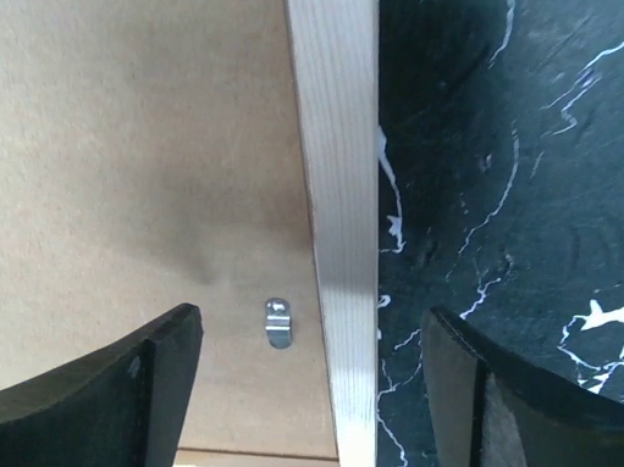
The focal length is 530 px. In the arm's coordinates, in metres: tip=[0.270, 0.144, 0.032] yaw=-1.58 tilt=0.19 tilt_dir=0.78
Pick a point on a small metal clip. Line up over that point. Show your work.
Small metal clip: at (279, 309)
Going straight down, the gripper lands at: (314, 284)
Error right in the picture ~ -0.011 m
Error up in the picture ~ -0.012 m
Picture right, in the arm's axes = (cos(yaw), sin(yaw)) = (cos(-1.58), sin(-1.58)) = (-0.009, -1.000)
Picture up, in the arm's axes = (-sin(yaw), cos(yaw)) = (1.000, -0.009)
Move = error right * picture right + error up * picture up = -0.011 * (-0.009, -1.000) + (-0.012) * (1.000, -0.009) = (-0.012, 0.011) m
Goal = tip + move = (0.270, 0.144) + (-0.012, 0.011) = (0.258, 0.155) m
Length of the move = sqrt((-0.012)**2 + 0.011**2) = 0.016 m
Already lined up (within 0.02 m)? 0.016 < 0.02, so yes
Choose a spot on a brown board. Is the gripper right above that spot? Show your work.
Brown board: at (62, 181)
Going straight down, the gripper lands at: (314, 284)
Error right in the picture ~ -0.070 m
Error up in the picture ~ 0.029 m
Picture right, in the arm's axes = (cos(yaw), sin(yaw)) = (cos(-1.58), sin(-1.58)) = (-0.009, -1.000)
Picture up, in the arm's axes = (-sin(yaw), cos(yaw)) = (1.000, -0.009)
Move = error right * picture right + error up * picture up = -0.070 * (-0.009, -1.000) + 0.029 * (1.000, -0.009) = (0.030, 0.070) m
Goal = tip + move = (0.270, 0.144) + (0.030, 0.070) = (0.300, 0.214) m
Length of the move = sqrt(0.030**2 + 0.070**2) = 0.076 m
Lined up (within 0.02 m)? 0.076 >= 0.02, so no
